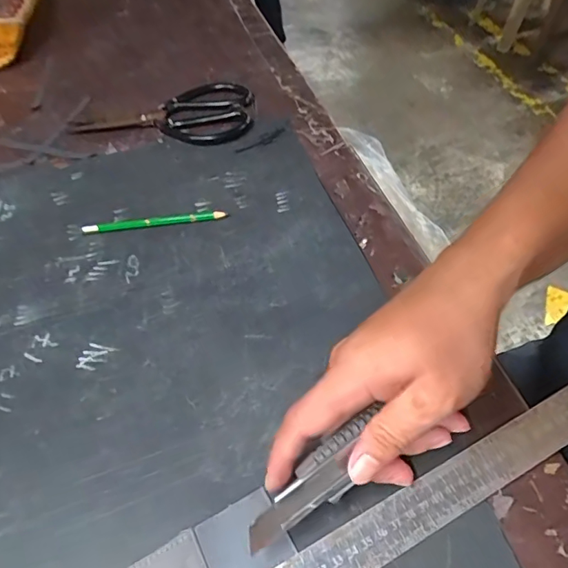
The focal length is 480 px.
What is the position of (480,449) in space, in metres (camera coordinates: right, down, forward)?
(0.124, 0.105, 0.304)

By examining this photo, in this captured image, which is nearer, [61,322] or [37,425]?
[37,425]

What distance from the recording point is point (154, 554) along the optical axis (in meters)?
0.276

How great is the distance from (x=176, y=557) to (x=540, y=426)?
0.784 ft

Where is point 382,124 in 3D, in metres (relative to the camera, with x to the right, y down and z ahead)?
(0.392, -0.636, 1.915)

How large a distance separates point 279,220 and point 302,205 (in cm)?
2.9

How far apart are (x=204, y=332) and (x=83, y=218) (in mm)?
200

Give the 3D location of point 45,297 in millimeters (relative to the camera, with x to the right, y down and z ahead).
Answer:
(-205, 12, 414)

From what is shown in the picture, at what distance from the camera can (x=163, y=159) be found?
532 mm

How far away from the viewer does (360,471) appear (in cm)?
26.3

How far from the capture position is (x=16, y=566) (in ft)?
0.925

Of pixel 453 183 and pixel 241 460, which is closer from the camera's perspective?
pixel 241 460

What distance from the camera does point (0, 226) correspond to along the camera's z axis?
0.486 m

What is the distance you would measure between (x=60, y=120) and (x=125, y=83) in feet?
0.484

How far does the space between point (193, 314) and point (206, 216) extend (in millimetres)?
111

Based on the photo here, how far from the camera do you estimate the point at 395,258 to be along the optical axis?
0.413 meters

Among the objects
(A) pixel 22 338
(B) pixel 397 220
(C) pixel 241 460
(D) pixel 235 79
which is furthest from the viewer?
(D) pixel 235 79

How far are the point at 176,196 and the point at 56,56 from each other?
1.435 ft

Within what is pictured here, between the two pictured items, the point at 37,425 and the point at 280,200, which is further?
the point at 280,200

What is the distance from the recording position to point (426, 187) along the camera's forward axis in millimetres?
1682

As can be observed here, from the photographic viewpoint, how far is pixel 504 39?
2315 millimetres

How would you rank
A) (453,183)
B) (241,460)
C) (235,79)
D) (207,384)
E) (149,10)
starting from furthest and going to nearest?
1. (453,183)
2. (149,10)
3. (235,79)
4. (207,384)
5. (241,460)

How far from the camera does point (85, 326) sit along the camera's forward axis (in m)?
0.391
